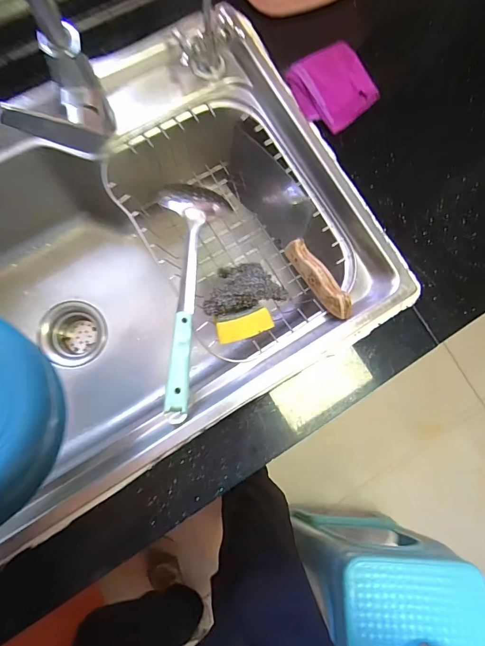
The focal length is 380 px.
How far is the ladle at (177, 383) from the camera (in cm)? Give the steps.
Edges: (179, 183), (185, 419)
True span ≈ 29.1 cm
Span in the image = √((185 − 179)² + (419 − 183)²) = 236 px
Depth = focal length × true span / span in the image = 380 × 29.1 / 236 = 46.9 cm
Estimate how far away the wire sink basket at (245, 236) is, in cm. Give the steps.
Edges: (165, 121), (292, 332)
True span ≈ 34.7 cm
Span in the image = √((292 − 165)² + (332 − 121)²) = 246 px
Depth = focal length × true span / span in the image = 380 × 34.7 / 246 = 53.6 cm
